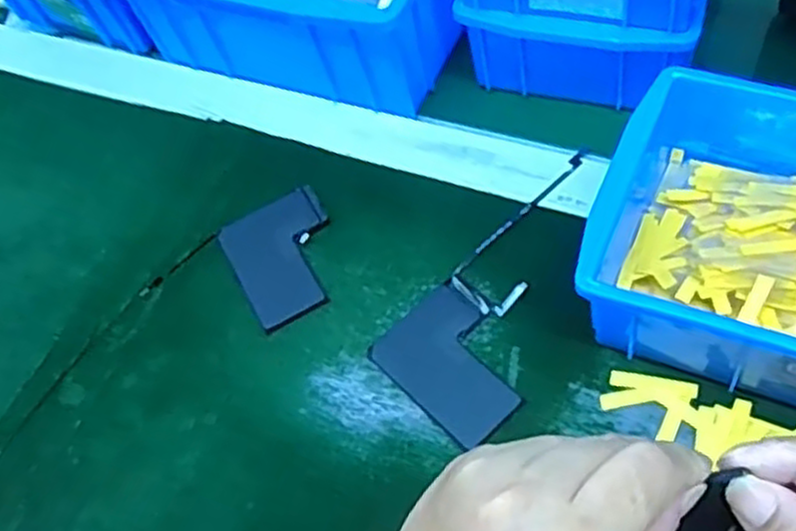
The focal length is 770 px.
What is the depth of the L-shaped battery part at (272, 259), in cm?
41.9
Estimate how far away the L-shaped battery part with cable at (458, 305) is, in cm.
39.3
